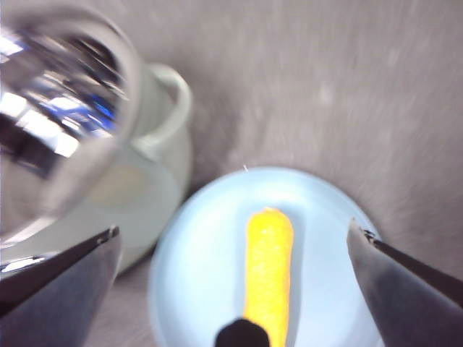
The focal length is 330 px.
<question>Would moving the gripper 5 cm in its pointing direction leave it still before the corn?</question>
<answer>yep</answer>
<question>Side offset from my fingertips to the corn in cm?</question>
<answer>right by 2.6 cm</answer>
